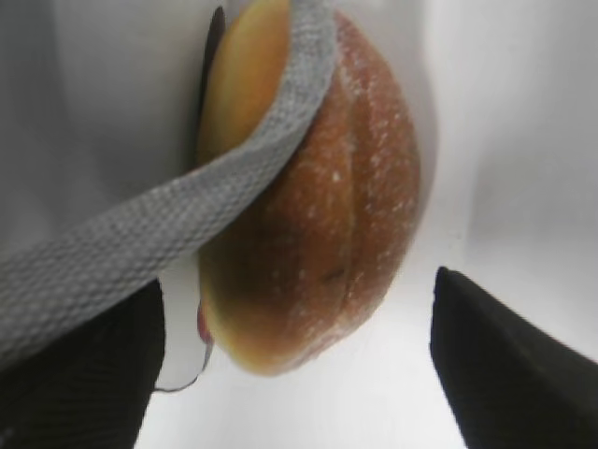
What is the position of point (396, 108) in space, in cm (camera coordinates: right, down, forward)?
(2.7, -2.8, 12.9)

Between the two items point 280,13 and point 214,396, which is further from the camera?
point 214,396

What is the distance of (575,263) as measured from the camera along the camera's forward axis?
137 millimetres

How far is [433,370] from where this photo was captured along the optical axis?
160 millimetres

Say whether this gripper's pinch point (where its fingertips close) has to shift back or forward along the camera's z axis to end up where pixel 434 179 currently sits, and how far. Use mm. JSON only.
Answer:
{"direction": "forward", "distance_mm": 36}

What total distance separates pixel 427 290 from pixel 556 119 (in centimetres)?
6.8

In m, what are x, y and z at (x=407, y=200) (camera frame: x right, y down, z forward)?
(0.030, -0.002, 0.131)

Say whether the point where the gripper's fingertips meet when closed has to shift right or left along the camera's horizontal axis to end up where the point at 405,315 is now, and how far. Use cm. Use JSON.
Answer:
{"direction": "right", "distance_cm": 3.9}

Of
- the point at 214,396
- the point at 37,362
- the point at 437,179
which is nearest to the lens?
the point at 37,362

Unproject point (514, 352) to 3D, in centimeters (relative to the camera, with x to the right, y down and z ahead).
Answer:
(3.7, 2.5, 8.1)

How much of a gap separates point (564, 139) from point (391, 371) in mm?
97

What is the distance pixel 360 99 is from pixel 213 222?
5.3 cm

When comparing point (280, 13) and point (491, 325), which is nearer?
point (491, 325)

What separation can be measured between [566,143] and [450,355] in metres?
0.07

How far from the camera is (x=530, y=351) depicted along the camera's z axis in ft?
0.26

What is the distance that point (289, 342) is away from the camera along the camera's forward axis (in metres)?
0.13

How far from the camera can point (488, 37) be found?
14.6 centimetres

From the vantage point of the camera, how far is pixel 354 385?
17.6 centimetres

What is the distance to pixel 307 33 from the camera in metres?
0.12

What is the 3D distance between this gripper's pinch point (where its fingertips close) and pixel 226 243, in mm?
26

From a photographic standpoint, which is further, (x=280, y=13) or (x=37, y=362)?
(x=280, y=13)

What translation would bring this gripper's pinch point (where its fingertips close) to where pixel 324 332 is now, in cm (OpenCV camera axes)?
(0.8, 1.0, 0.8)

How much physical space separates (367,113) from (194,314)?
8.9 centimetres

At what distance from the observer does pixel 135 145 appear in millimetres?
127

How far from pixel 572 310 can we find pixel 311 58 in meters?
0.11

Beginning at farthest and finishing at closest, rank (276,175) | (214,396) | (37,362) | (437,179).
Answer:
(214,396), (437,179), (276,175), (37,362)

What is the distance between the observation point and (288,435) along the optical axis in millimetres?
192
